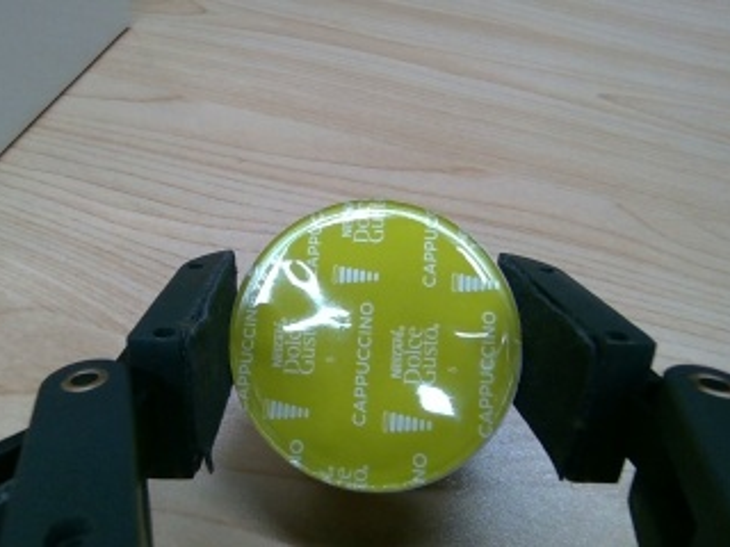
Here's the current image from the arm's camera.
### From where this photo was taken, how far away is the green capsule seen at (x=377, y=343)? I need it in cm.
The camera is 8.2 centimeters from the green capsule seen at (x=377, y=343).

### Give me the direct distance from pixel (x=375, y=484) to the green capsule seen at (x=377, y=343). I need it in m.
Just about 0.022 meters.

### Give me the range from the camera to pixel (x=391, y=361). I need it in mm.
Around 81 millimeters.

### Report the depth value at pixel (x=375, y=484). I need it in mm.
It's about 80 millimeters away.

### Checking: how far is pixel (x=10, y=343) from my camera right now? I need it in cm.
It's 11.8 centimeters away.

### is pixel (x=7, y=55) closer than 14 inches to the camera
yep

